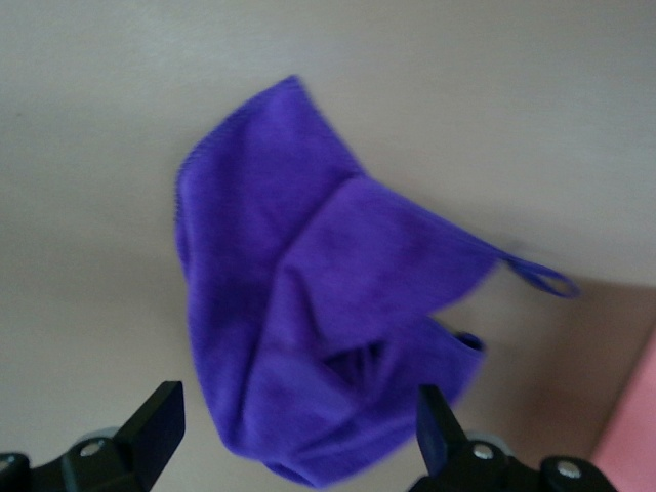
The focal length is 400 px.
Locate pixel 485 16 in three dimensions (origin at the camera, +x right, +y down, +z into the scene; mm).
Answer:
(77, -115, 196)

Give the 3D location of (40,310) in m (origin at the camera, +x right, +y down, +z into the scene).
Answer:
(-0.188, 0.040, 0.254)

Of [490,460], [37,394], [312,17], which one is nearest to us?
[490,460]

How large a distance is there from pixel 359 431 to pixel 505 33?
0.766 ft

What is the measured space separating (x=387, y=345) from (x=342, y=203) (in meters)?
0.087

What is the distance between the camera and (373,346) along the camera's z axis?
0.234m

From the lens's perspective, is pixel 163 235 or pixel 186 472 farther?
pixel 186 472

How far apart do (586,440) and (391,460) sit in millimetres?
129

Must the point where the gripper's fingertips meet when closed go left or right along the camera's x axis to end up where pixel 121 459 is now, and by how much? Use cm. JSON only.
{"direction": "left", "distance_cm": 4.6}

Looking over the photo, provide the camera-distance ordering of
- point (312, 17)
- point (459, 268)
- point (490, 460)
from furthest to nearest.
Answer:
point (459, 268) → point (312, 17) → point (490, 460)

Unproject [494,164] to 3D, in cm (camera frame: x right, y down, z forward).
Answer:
(8.9, -4.5, 21.5)

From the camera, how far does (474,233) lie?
22.6cm

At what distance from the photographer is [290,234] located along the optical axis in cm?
22.7

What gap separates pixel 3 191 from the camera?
23.4 cm

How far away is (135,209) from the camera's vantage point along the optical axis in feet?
0.765

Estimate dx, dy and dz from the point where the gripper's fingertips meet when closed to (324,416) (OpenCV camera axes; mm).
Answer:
(7, 37, 63)

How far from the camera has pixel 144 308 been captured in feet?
0.822

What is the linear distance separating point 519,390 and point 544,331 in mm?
43

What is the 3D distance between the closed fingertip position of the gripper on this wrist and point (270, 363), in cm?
6.2

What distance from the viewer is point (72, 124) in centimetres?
22.1

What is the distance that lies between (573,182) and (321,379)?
176 millimetres

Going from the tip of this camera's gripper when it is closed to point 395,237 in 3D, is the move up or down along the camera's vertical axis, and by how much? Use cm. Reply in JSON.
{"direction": "up", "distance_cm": 6.5}

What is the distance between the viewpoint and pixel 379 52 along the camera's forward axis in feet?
0.667

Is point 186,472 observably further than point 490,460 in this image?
Yes

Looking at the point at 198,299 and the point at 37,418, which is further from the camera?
the point at 37,418

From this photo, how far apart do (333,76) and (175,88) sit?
0.281 feet

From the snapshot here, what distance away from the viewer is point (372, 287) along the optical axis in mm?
220
